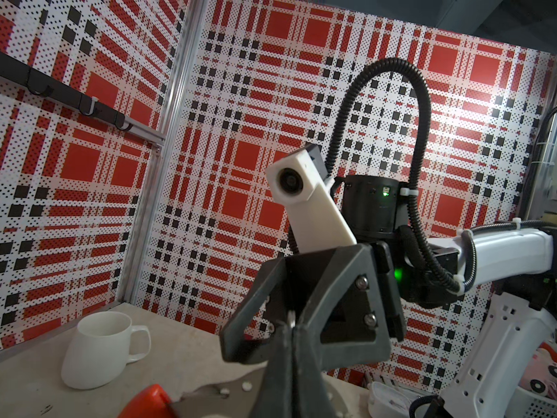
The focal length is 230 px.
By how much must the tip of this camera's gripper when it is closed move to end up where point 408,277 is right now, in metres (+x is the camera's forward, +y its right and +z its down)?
(0.143, 0.131, 0.017)

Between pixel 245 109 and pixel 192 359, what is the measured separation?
2.031ft

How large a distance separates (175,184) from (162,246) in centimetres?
18.2

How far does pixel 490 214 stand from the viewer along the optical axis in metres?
0.606

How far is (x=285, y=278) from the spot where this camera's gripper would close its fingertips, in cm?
8.9

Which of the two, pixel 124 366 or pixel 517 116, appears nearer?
pixel 124 366

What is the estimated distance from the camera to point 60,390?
408mm

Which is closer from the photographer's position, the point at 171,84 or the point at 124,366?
the point at 124,366

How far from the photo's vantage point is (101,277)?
2.168ft

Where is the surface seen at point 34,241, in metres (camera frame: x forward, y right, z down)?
(0.497, -0.482, 0.059)

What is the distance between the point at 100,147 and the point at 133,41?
0.242 meters

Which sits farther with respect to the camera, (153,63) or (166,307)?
(166,307)

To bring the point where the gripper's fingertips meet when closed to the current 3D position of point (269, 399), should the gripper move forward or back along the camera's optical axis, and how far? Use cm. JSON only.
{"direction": "back", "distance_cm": 3.4}

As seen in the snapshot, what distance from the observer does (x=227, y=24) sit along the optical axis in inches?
28.02

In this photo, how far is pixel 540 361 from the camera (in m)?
0.576

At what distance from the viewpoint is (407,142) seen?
0.634m

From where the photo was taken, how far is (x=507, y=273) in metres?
0.290

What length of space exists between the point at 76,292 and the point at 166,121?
0.471 m

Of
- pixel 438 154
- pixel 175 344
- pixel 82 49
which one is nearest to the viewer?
pixel 82 49

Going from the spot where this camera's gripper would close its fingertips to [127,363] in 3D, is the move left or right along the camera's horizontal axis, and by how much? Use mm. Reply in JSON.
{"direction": "left", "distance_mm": 298}

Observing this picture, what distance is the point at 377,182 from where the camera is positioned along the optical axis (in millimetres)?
229

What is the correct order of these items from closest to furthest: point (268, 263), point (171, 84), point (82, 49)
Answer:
point (268, 263) → point (82, 49) → point (171, 84)

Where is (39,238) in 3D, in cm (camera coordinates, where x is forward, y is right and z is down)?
(50.4, -47.9, 5.5)

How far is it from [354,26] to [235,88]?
14.89 inches

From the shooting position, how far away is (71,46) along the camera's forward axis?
0.448 meters

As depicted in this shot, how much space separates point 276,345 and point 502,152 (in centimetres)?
82.2

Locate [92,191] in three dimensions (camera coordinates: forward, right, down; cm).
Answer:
(57.4, -43.2, -3.8)
